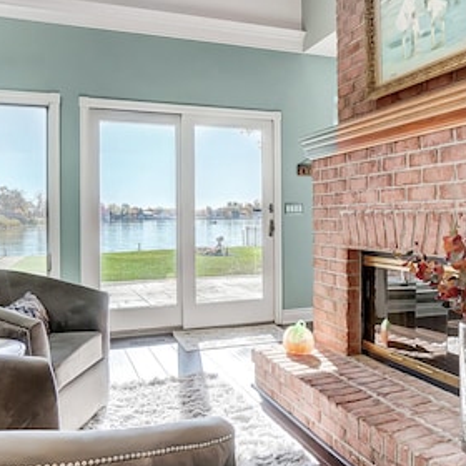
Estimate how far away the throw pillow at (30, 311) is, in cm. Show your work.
Endpoints: (7, 305), (49, 329)
True size ~ 26.0 cm
Size in pixels = sqrt((49 - 7)**2 + (329 - 305)**2) = 48 px
Focal length ~ 500 px
Distance = focal length * true size / size in pixels = 500 * 26.0 / 48 = 270.8 cm
